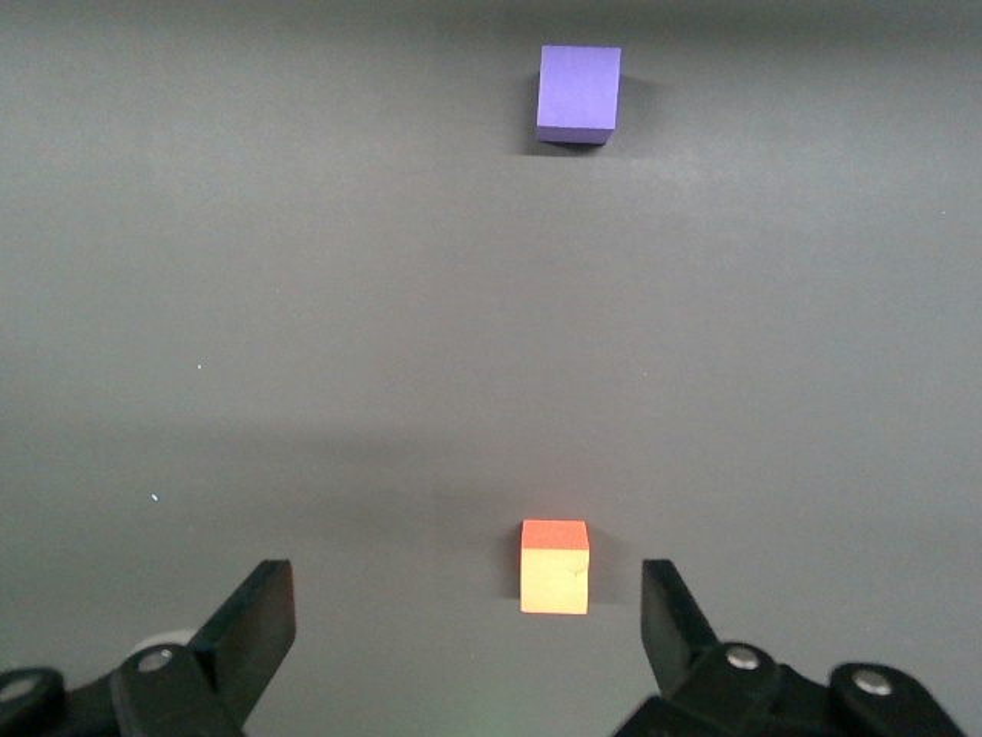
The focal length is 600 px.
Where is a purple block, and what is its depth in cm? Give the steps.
Pixel: (579, 92)
Edges: (537, 92), (618, 98)
Size in the image = sqrt((618 - 537)^2 + (98 - 92)^2) = 81 px
Real size: about 6.3 cm
Distance = focal length * real size / size in the image = 600 * 6.3 / 81 = 46.7 cm
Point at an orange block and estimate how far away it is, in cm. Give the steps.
Pixel: (554, 567)
Edges: (554, 521), (554, 613)
Size in the image = 613 - 521 = 92 px
Real size: about 8.2 cm
Distance = focal length * real size / size in the image = 600 * 8.2 / 92 = 53.5 cm
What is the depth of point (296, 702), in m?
0.64
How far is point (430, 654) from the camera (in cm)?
61.4
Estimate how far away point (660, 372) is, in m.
0.55
